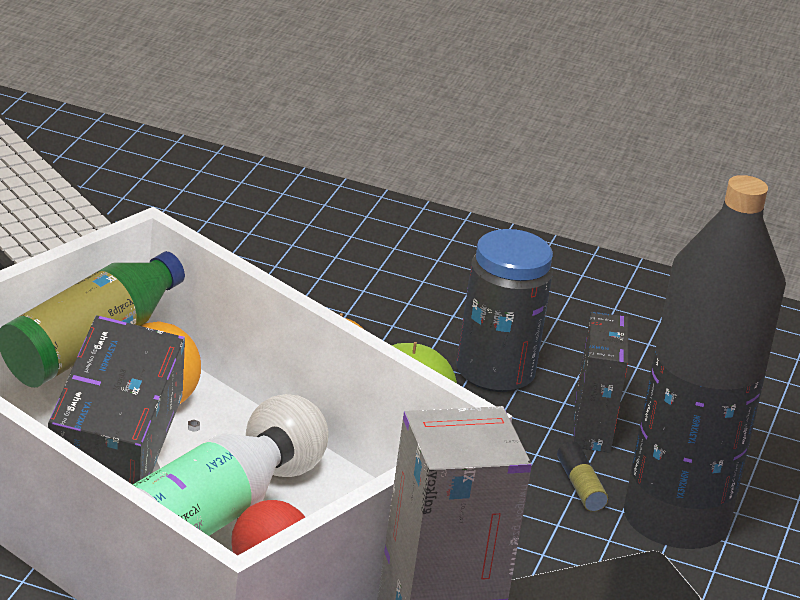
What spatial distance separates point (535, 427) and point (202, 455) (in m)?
0.359

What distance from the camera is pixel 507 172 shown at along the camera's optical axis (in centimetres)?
385.6

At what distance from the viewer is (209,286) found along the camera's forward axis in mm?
2092

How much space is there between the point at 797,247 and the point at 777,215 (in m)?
0.095

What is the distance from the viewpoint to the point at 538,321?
2.135 m

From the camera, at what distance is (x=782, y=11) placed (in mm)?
4491

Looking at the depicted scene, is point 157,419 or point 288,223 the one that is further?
point 288,223

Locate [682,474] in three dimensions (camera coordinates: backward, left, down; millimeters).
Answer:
(-1966, -223, 137)

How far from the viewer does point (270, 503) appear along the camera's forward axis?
1.882 meters

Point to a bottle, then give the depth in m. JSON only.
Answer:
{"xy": [75, 310], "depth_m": 1.996}

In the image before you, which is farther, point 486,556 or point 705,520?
point 705,520

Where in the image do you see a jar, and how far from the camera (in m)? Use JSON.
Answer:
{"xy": [505, 310], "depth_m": 2.114}

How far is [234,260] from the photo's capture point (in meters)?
2.069

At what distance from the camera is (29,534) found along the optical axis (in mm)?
1875

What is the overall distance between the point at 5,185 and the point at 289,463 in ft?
1.684

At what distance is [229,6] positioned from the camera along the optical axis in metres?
4.245

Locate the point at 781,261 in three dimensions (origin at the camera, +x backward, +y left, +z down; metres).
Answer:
(-3.718, -0.568, -0.057)

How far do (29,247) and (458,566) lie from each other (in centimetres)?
64.7

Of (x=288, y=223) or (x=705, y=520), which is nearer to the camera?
(x=705, y=520)
